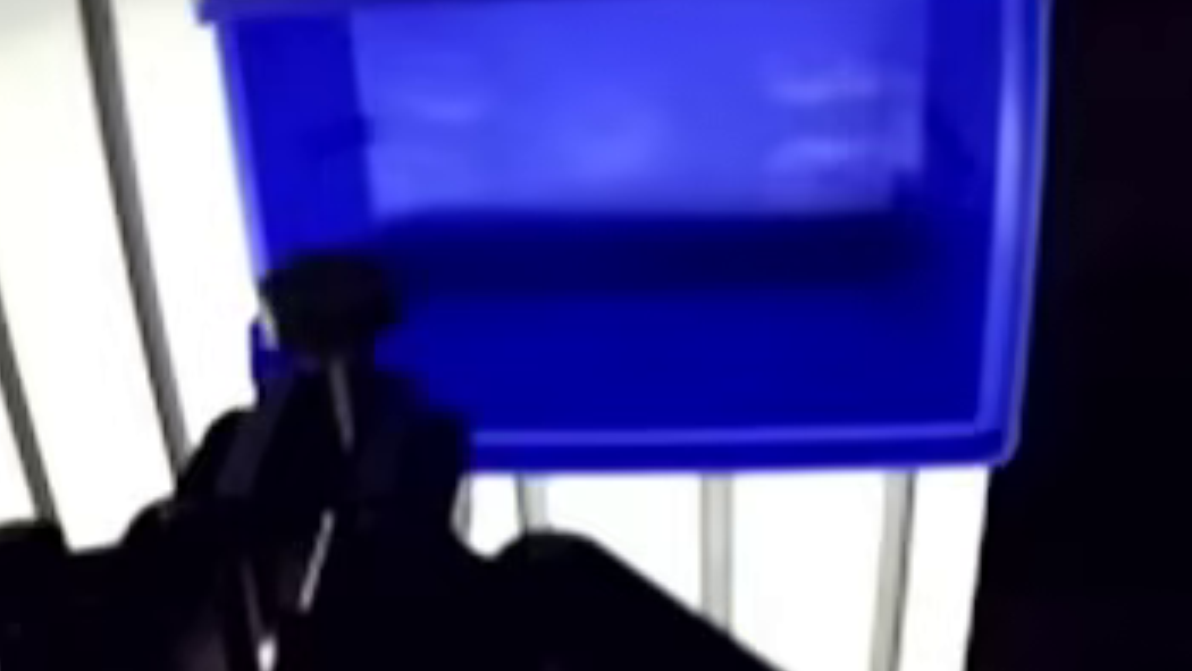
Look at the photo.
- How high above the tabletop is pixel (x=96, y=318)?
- 0.000 metres
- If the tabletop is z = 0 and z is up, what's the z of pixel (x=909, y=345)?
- 0.045 metres
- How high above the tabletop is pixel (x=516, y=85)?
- 0.000 metres
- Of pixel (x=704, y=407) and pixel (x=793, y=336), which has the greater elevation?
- Pixel (x=704, y=407)
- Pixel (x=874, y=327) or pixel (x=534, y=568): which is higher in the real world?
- Pixel (x=534, y=568)
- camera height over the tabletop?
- 0.302 metres
